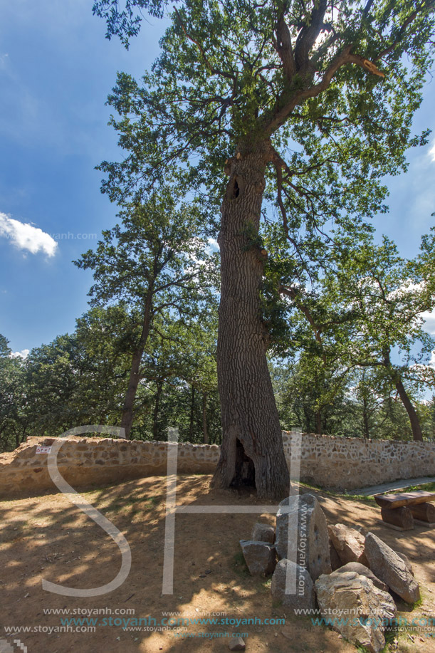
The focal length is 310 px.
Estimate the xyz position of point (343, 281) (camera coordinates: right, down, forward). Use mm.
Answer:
(4011, -1428, 9961)

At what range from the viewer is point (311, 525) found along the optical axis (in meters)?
3.29

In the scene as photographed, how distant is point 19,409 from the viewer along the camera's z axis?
2200cm

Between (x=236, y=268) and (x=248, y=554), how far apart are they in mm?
4861

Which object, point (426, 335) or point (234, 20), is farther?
point (426, 335)

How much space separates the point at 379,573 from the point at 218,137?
34.1ft

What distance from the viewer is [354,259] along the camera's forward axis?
30.7ft

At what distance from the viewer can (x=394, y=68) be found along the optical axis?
24.5 ft

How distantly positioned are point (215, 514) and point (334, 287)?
923 cm

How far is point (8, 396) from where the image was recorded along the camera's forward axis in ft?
73.2

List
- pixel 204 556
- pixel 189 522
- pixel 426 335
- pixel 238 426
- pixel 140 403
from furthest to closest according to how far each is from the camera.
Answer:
pixel 140 403
pixel 426 335
pixel 238 426
pixel 189 522
pixel 204 556

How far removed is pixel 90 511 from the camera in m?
5.12

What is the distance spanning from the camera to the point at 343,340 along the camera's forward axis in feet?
26.0

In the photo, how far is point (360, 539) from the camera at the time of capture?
359 cm

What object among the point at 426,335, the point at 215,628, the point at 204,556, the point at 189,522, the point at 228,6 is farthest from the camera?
the point at 426,335

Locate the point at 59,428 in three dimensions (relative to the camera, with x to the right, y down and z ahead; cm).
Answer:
(-735, 473, 1455)

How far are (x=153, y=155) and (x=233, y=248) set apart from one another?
4.88 meters

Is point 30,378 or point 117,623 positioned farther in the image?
point 30,378

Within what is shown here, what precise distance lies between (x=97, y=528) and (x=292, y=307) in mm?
5088

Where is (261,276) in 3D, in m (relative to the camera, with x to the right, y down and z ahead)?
(0.95, -1.07, 6.73)

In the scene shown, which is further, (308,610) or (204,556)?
(204,556)

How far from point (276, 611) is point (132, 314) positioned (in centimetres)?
1303

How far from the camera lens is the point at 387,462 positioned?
39.2ft
